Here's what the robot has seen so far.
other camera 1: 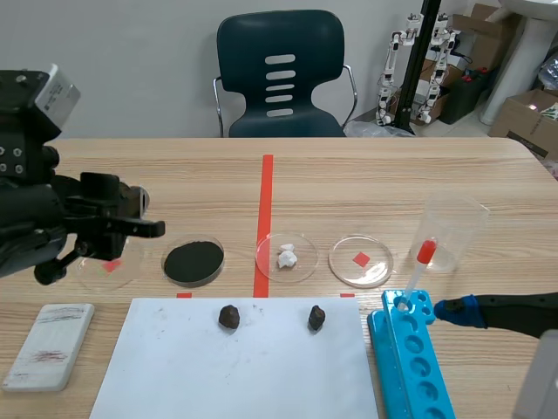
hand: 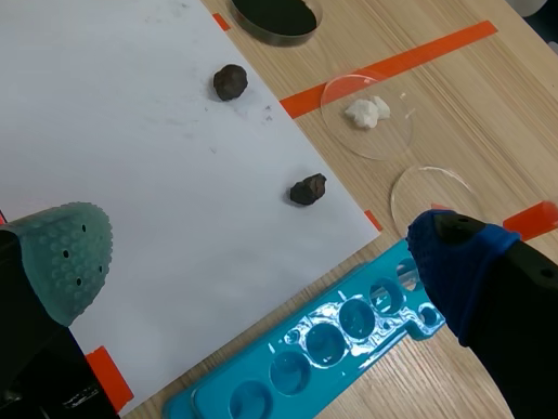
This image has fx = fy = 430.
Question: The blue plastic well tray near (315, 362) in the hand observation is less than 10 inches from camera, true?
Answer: yes

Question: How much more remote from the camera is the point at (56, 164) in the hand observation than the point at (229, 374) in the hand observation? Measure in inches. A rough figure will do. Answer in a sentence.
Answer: The point at (56, 164) in the hand observation is 4 inches farther back.

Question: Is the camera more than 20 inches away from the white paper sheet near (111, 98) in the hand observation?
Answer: no

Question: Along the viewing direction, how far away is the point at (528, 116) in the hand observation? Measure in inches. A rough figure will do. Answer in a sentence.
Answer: The point at (528, 116) in the hand observation sits about 18 inches away.

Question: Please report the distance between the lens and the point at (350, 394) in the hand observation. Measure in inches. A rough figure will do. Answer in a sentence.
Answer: Its depth is about 11 inches.

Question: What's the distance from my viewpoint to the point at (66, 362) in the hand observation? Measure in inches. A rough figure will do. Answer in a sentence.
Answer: Its depth is about 9 inches.

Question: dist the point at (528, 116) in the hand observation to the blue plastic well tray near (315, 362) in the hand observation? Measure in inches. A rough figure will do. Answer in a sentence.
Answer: The distance is about 16 inches.

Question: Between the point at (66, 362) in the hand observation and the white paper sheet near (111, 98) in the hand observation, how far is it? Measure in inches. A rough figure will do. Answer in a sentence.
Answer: It's about 7 inches.

